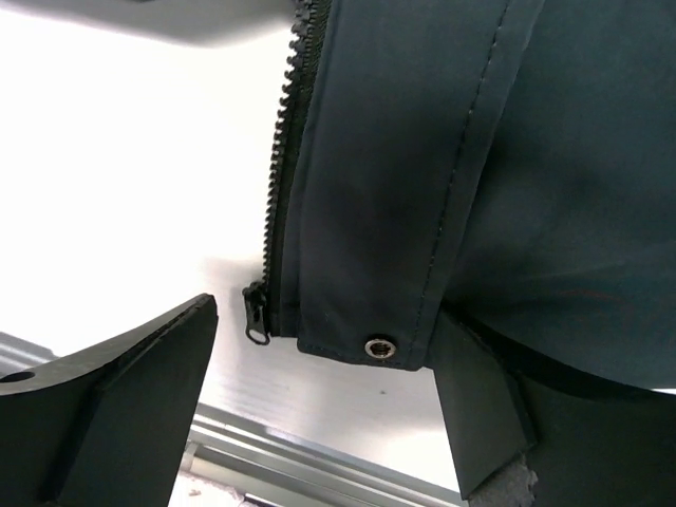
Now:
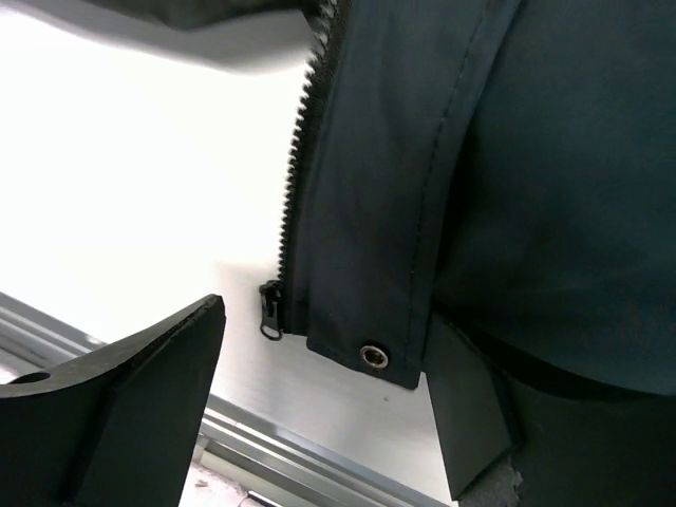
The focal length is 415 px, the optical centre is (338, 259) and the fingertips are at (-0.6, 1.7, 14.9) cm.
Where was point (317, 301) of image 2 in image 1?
[309, 301]
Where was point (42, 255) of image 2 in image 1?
out of view
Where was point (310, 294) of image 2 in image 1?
[300, 294]
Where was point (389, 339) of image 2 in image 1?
[397, 330]
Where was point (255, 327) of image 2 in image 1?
[239, 332]
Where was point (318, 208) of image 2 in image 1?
[308, 205]
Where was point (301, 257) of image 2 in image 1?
[289, 257]
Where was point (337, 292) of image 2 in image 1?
[334, 293]
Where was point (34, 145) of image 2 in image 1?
out of view
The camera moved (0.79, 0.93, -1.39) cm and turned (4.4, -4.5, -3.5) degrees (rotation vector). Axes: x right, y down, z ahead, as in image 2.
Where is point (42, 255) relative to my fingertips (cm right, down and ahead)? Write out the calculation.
Match in image 1: out of view, so can't triangulate
Depth by eye ~ 19.3 cm
Right of the camera = (x - centre x) * depth / focal length = (42 - 338) * 19.3 / 415 = -13.8 cm
Down from the camera = (y - centre y) * depth / focal length = (255 - 259) * 19.3 / 415 = -0.2 cm
Offset = (right, down, depth) - fingertips = (-13.8, -0.2, 19.3) - (-0.6, 1.7, 14.9) = (-13.2, -1.9, 4.4) cm
Between the fingers? no
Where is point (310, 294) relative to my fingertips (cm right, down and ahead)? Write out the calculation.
Match in image 1: (300, 294)
Lens distortion: small
With the camera's turn undone = (300, 294) rotated by (-4.4, 4.5, 3.5) degrees = (329, 325)
Disparity in y = 325 - 294 = 31 px
Pixels from centre = 325 - 259 = 66 px
Depth = (focal length * move down - pixels from centre * move ahead) / disparity = (415 * 0.93 - 66 * (-1.39)) / 31 = (385.95 - (-91.74)) / 31 = 477.69 / 31 = 15.4 cm
Right of the camera = (x - centre x) * depth / focal length = (310 - 338) * 15.4 / 415 = -1.0 cm
Down from the camera = (y - centre y) * depth / focal length = (294 - 259) * 15.4 / 415 = 1.3 cm
Offset = (right, down, depth) - fingertips = (-1.0, 1.3, 15.4) - (-0.6, 1.7, 14.9) = (-0.4, -0.4, 0.5) cm
Between the fingers? maybe
